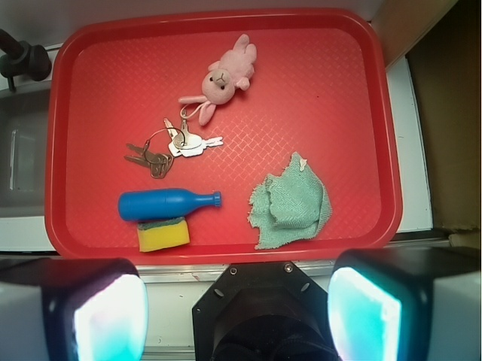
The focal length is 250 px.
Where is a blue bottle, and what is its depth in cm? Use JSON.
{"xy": [156, 204], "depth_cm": 28.1}
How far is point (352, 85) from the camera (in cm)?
31.9
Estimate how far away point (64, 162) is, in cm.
30.6
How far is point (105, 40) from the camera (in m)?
0.324
